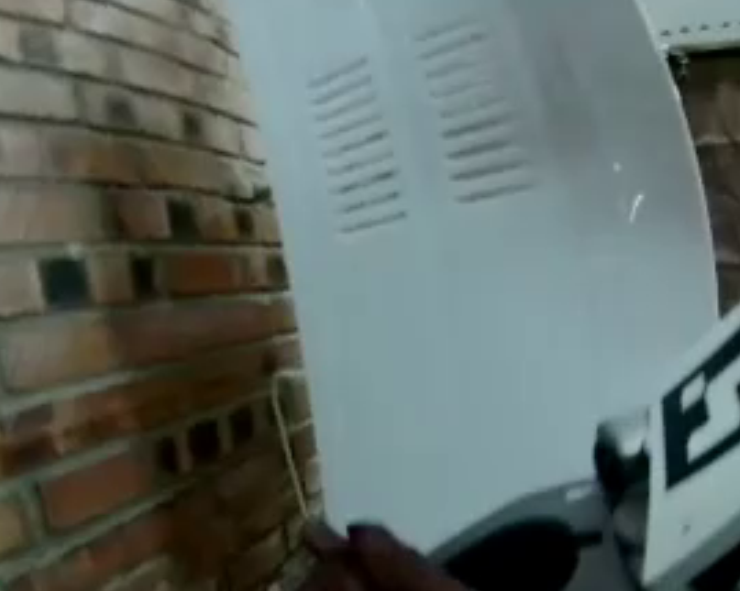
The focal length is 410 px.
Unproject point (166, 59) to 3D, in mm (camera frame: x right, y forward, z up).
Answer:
(-220, 459, 306)

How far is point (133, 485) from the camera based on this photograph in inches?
11.92

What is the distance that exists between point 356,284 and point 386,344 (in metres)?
0.048

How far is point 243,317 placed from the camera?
1.624 feet

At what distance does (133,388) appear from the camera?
0.328 m

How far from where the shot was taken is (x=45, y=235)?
27.7 centimetres

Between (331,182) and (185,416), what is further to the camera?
(185,416)

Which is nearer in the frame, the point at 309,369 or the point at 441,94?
the point at 441,94

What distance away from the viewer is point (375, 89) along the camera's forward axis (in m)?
0.295

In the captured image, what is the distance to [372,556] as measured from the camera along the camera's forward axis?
0.155 m

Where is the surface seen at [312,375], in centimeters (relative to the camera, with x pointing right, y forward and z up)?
(-4.3, 32.2, -6.1)

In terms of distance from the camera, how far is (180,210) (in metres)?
0.430

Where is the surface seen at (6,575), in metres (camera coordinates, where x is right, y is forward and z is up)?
(-0.252, 0.174, -0.203)

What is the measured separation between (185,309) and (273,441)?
0.704ft

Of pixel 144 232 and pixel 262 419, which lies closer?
pixel 144 232

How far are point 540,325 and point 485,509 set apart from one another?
12.8 cm

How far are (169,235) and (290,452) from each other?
32.8cm

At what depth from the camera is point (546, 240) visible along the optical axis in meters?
0.267

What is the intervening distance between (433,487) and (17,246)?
373mm

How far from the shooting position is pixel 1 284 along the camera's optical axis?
0.233m

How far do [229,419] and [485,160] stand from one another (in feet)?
1.169

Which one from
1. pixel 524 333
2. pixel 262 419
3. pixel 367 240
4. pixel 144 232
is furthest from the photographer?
pixel 262 419

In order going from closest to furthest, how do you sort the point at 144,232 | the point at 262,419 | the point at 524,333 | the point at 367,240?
the point at 524,333 → the point at 367,240 → the point at 144,232 → the point at 262,419
